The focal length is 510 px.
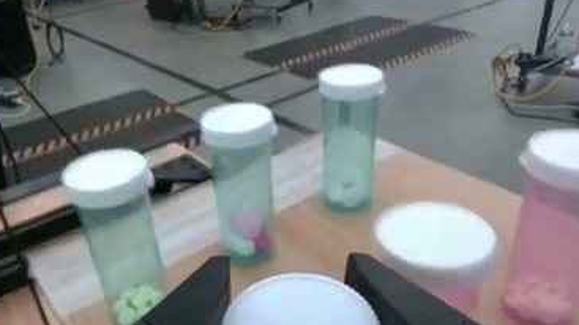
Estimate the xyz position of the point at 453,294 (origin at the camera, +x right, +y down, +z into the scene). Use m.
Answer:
(0.037, 0.030, 0.117)

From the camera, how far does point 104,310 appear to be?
0.605 feet

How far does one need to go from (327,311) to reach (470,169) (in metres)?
2.194

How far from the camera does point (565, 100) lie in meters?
2.658

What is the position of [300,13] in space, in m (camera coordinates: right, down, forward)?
(0.082, -1.291, 4.543)

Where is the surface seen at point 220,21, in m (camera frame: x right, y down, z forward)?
(-0.605, -1.208, 4.406)

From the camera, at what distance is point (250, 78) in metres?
3.228

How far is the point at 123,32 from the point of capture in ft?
14.457

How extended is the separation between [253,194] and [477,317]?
0.089 m

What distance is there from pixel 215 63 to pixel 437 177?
11.055 feet

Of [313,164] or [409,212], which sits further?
[313,164]

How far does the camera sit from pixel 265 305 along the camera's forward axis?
0.083 metres

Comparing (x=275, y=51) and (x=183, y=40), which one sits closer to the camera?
(x=275, y=51)

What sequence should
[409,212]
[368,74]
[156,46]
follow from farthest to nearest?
[156,46]
[368,74]
[409,212]

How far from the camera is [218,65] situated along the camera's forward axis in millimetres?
3473

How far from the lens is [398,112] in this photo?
266.7 centimetres

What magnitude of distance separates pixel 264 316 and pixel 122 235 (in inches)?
3.63

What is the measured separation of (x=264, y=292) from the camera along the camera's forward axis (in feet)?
0.281

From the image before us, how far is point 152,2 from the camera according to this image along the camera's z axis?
15.436 ft

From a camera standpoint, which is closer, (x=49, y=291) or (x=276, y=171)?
(x=49, y=291)

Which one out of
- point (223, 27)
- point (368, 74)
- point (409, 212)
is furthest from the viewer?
point (223, 27)

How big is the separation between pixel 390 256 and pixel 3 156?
4.011 feet
